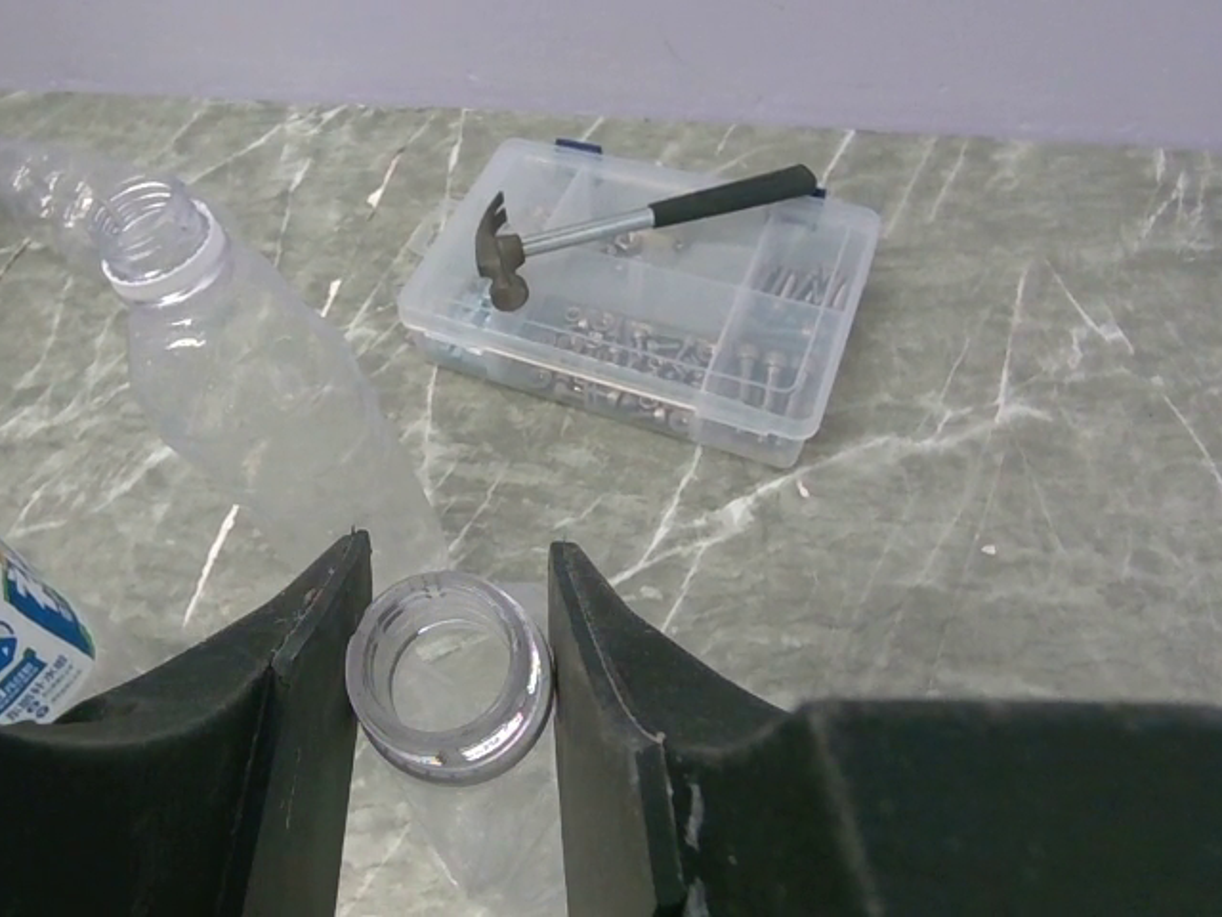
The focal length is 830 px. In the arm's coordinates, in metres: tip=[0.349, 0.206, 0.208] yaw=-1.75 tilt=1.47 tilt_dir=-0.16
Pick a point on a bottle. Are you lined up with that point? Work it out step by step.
Bottle: pixel (254, 396)
Spot straight below the gripper: (555, 801)
Gap right in the image ≈ -0.068 m
Gap up in the image ≈ 0.075 m
Image right, in the arm's axes = (cos(yaw), sin(yaw)) = (cos(-1.75), sin(-1.75)) = (-0.178, -0.984)
Image up, in the arm's axes = (-sin(yaw), cos(yaw)) = (0.984, -0.178)
Move = gap right × image right + gap up × image up = -0.068 × (-0.178, -0.984) + 0.075 × (0.984, -0.178) = (0.086, 0.054) m
Target = tip + move = (0.349, 0.206) + (0.086, 0.054) = (0.435, 0.260) m
Distance to move = √(0.086² + 0.054²) = 0.102 m
Lined up (within 0.02 m)? 0.102 ≥ 0.02, so no
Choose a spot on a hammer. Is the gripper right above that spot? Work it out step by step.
Hammer: pixel (508, 249)
Spot straight below the gripper: (555, 801)
Gap right in the image ≈ -0.009 m
Gap up in the image ≈ 0.233 m
Image right, in the arm's axes = (cos(yaw), sin(yaw)) = (cos(-1.75), sin(-1.75)) = (-0.178, -0.984)
Image up, in the arm's axes = (-sin(yaw), cos(yaw)) = (0.984, -0.178)
Move = gap right × image right + gap up × image up = -0.009 × (-0.178, -0.984) + 0.233 × (0.984, -0.178) = (0.231, -0.033) m
Target = tip + move = (0.349, 0.206) + (0.231, -0.033) = (0.580, 0.173) m
Distance to move = √(0.231² + (-0.033)²) = 0.233 m
Lined up (within 0.02 m)? 0.233 ≥ 0.02, so no
